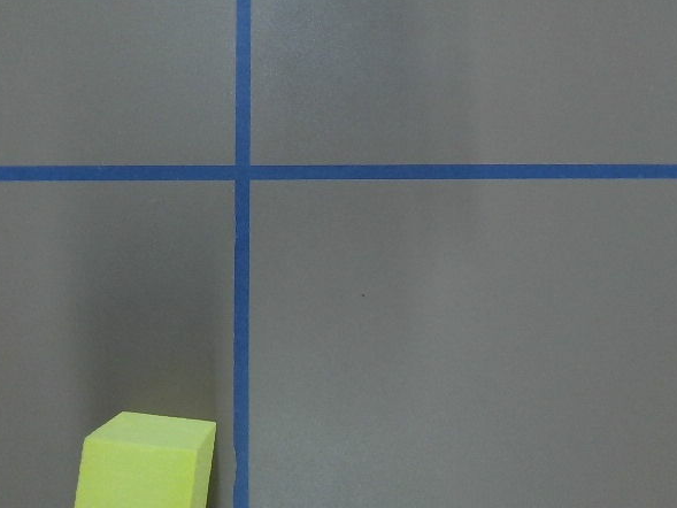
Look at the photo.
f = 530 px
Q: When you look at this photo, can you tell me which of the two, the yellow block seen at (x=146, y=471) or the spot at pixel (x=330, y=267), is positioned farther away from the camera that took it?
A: The spot at pixel (x=330, y=267).
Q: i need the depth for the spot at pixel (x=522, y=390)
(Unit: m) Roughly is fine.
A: About 0.36 m.
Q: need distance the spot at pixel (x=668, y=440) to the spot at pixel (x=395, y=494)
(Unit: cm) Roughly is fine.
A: Estimated: 19 cm.
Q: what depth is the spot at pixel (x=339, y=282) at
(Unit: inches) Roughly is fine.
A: Around 14 in.
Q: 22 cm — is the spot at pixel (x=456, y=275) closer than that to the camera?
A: Nope
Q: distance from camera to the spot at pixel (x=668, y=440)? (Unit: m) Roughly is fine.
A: It's roughly 0.36 m from the lens.
